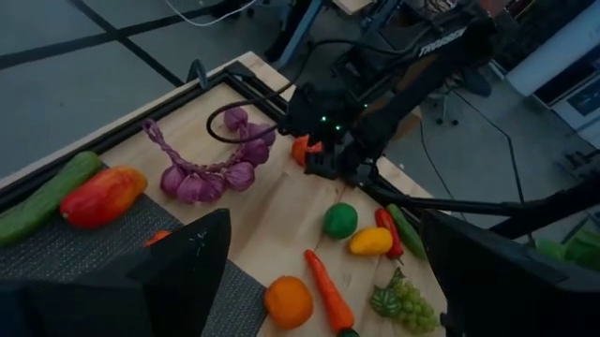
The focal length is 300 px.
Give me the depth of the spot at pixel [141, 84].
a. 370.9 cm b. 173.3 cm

b. 173.3 cm

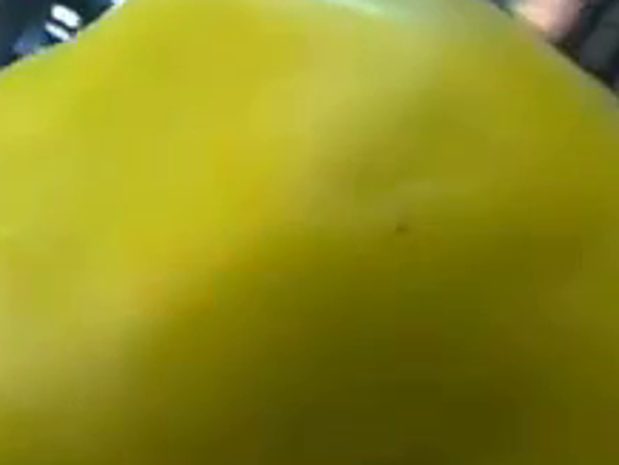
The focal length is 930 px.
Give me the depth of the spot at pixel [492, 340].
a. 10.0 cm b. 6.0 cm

b. 6.0 cm

